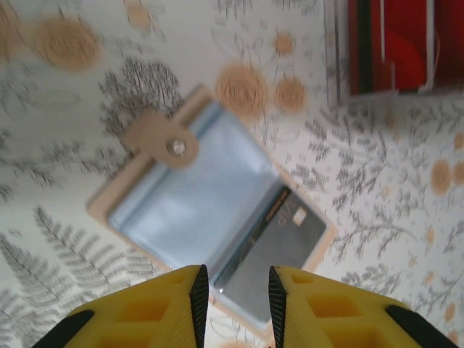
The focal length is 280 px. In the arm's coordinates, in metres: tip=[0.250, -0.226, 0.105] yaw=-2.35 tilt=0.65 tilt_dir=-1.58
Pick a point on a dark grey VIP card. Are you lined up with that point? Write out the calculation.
Dark grey VIP card: at (286, 235)
Going straight down, the gripper lands at: (170, 231)
Gap right in the picture ≈ 0.083 m
Gap up in the picture ≈ -0.012 m
Picture right, in the arm's axes = (cos(yaw), sin(yaw)) = (cos(-2.35), sin(-2.35)) = (-0.703, -0.711)
Picture up, in the arm's axes = (-sin(yaw), cos(yaw)) = (0.711, -0.703)
Move = gap right · picture right + gap up · picture up = 0.083 · (-0.703, -0.711) + (-0.012) · (0.711, -0.703) = (-0.067, -0.051) m
Target = tip + move = (0.250, -0.226) + (-0.067, -0.051) = (0.183, -0.277) m
Distance to move = √((-0.067)² + (-0.051)²) = 0.084 m
Lined up (within 0.02 m)? 0.084 ≥ 0.02, so no
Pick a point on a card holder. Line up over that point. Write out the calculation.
Card holder: at (222, 209)
Going straight down, the gripper lands at: (170, 231)
Gap right in the picture ≈ 0.037 m
Gap up in the picture ≈ 0.010 m
Picture right, in the arm's axes = (cos(yaw), sin(yaw)) = (cos(-2.35), sin(-2.35)) = (-0.703, -0.711)
Picture up, in the arm's axes = (-sin(yaw), cos(yaw)) = (0.711, -0.703)
Move = gap right · picture right + gap up · picture up = 0.037 · (-0.703, -0.711) + 0.010 · (0.711, -0.703) = (-0.019, -0.033) m
Target = tip + move = (0.250, -0.226) + (-0.019, -0.033) = (0.231, -0.259) m
Distance to move = √((-0.019)² + (-0.033)²) = 0.038 m
Already lined up (within 0.02 m)? 0.038 ≥ 0.02, so no
